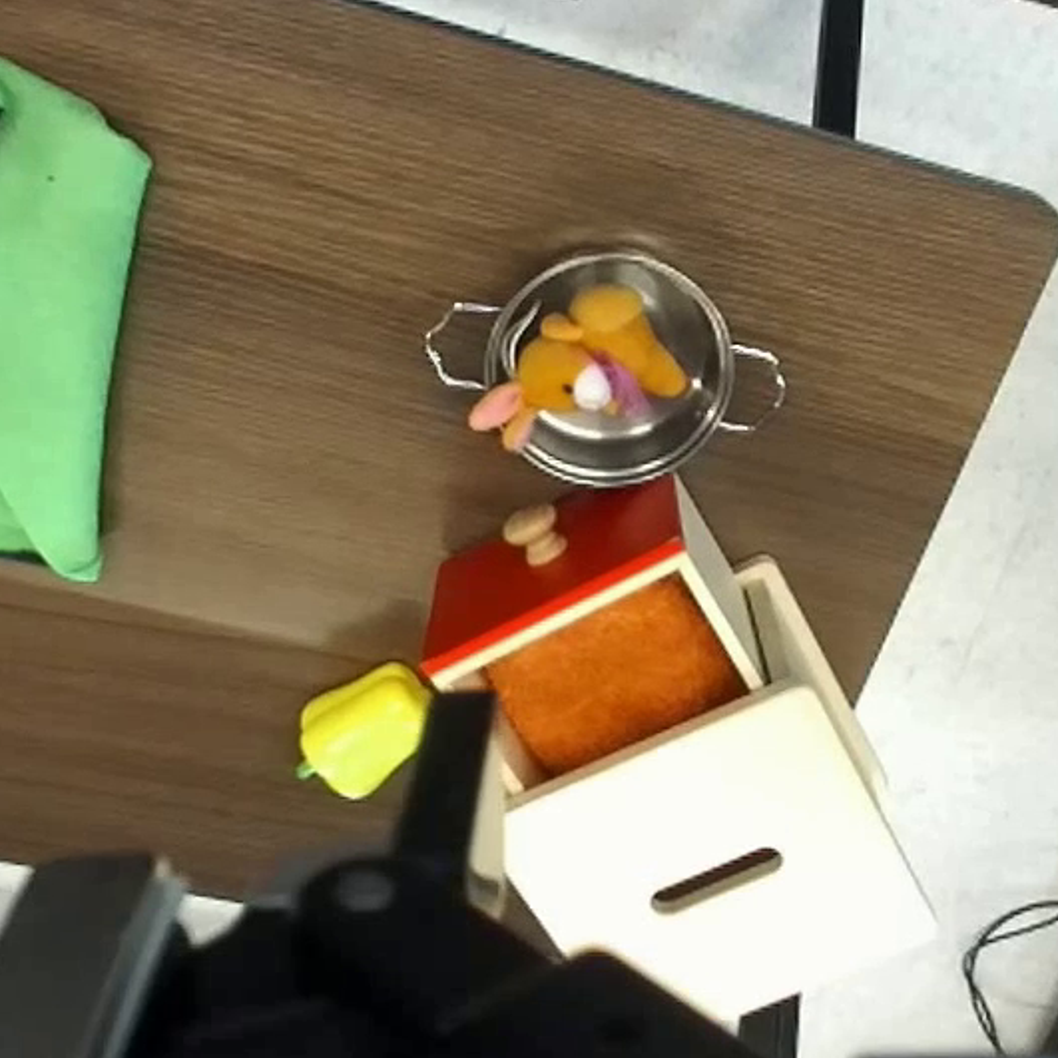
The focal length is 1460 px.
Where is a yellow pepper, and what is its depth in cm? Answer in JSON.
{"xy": [369, 716], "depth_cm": 65.6}
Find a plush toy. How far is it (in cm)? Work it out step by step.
Location: (600, 367)
Edges: (470, 414), (654, 332)
Size in pixels = √((654 - 470)² + (414 - 332)²) = 201 px
Physical size ≈ 7.7 cm
Distance from the camera = focal length · physical size / size in pixels = 1460 · 7.7 / 201 = 55.9 cm
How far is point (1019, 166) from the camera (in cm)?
129.3
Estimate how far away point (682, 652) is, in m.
0.565
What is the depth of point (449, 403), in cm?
61.2
